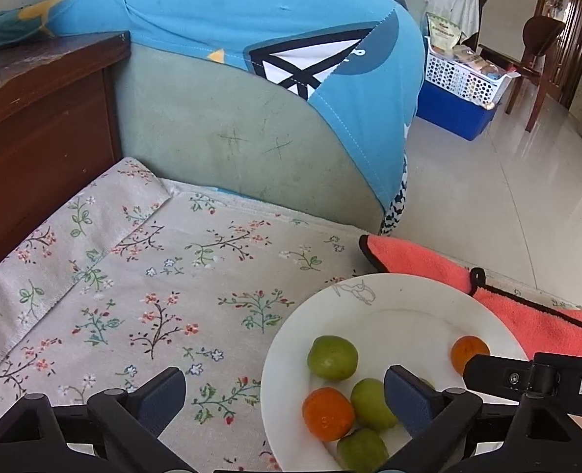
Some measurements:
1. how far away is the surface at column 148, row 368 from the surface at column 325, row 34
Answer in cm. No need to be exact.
30 cm
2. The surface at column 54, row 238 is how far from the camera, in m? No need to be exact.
0.27 m
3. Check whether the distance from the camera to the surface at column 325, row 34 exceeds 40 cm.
No
